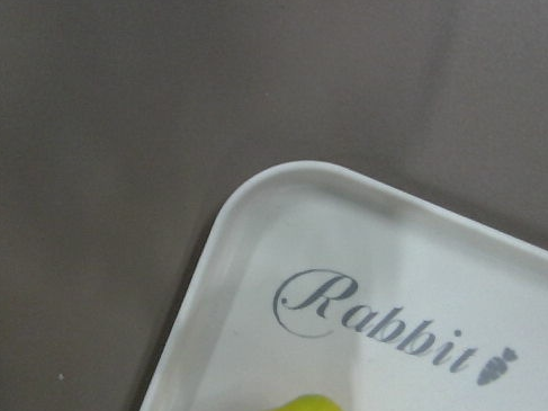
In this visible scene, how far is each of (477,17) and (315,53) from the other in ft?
0.19

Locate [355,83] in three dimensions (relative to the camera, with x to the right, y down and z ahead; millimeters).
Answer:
(29, -44, 189)

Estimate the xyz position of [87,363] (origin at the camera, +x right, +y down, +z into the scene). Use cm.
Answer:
(-7.2, 6.0, 20.2)

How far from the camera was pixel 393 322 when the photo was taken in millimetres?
194

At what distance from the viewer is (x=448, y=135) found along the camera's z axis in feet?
0.62

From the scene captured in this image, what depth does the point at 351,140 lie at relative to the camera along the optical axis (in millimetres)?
191

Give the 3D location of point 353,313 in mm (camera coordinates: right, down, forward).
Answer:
(29, 40, 194)

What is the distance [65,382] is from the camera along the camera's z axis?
7.99 inches

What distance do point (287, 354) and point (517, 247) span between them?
0.292 feet

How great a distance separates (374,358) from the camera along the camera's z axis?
19.5 centimetres

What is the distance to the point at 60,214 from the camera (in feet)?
0.65

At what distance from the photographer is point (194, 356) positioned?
0.643 feet

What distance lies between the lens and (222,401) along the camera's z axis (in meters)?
0.20

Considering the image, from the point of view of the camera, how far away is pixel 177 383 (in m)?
0.20

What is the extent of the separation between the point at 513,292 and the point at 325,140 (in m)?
0.09

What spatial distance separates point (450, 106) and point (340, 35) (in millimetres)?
47

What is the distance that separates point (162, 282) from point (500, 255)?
0.12 meters

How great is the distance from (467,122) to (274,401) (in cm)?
12.5
